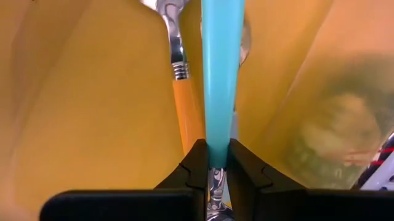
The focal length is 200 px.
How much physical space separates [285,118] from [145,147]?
0.105 meters

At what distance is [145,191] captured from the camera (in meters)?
0.036

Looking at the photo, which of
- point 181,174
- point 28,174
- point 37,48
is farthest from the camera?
point 28,174

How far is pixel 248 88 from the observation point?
0.454 feet

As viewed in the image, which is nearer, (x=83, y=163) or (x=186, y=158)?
(x=186, y=158)

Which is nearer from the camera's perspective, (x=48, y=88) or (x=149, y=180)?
(x=48, y=88)

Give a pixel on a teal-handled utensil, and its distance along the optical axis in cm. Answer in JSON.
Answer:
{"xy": [222, 73], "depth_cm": 7.1}

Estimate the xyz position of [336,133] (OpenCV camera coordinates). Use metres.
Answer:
(0.084, 0.013, 0.120)

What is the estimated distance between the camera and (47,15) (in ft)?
0.334

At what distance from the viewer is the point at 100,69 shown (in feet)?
0.382

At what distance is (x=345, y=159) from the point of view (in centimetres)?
11.5

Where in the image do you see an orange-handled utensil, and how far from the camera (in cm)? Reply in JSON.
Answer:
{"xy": [187, 117], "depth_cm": 12.6}

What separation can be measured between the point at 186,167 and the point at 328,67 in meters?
0.129

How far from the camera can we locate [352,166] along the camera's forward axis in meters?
0.112

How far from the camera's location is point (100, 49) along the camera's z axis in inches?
4.42

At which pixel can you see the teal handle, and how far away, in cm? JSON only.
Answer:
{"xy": [216, 150], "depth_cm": 9.1}

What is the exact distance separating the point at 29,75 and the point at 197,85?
9.5cm

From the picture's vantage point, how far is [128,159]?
0.143 meters

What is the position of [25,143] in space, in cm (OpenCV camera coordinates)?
(-11.0, 2.0, 12.6)

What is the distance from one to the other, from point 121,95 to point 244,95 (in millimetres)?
81
